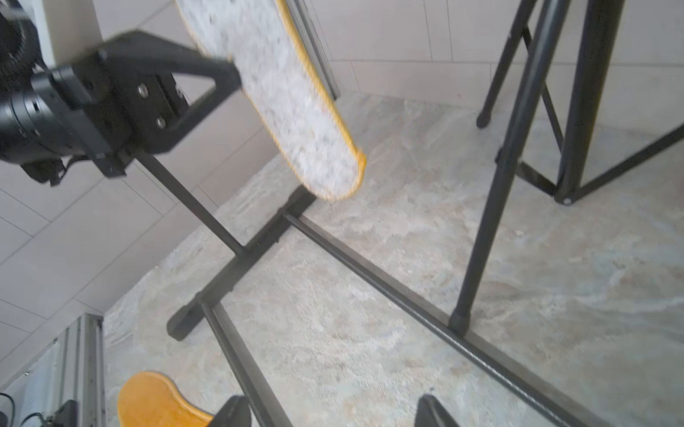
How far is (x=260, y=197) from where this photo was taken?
1.974 feet

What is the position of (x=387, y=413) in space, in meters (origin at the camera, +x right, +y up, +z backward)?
(0.042, -0.178, -0.263)

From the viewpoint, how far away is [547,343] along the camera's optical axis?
25.2 centimetres

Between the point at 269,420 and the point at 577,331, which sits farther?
the point at 269,420

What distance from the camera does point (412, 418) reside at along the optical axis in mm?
254

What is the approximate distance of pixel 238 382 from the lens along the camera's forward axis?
0.33 meters

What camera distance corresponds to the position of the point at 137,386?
0.41 meters

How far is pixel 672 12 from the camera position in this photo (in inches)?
11.06

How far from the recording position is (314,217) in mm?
488

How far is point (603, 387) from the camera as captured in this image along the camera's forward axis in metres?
0.22

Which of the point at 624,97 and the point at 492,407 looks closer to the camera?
the point at 492,407

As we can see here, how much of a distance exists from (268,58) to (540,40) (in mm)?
159

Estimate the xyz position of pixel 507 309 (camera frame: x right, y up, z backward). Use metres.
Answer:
(0.160, -0.088, -0.283)

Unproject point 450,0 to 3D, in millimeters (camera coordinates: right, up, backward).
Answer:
(141, 258, -416)

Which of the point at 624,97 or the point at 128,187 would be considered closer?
the point at 624,97

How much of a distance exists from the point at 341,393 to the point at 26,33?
364mm

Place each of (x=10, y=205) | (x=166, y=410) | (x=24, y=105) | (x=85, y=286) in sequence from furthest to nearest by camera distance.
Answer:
(x=85, y=286), (x=10, y=205), (x=166, y=410), (x=24, y=105)

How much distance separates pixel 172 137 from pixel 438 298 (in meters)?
0.29

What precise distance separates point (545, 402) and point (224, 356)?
364 millimetres

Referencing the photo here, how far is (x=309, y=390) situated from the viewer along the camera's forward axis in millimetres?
307

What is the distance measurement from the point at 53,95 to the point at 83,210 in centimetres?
49.9

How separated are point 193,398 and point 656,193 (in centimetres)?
56.2

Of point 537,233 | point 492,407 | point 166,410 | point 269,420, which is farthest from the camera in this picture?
point 166,410
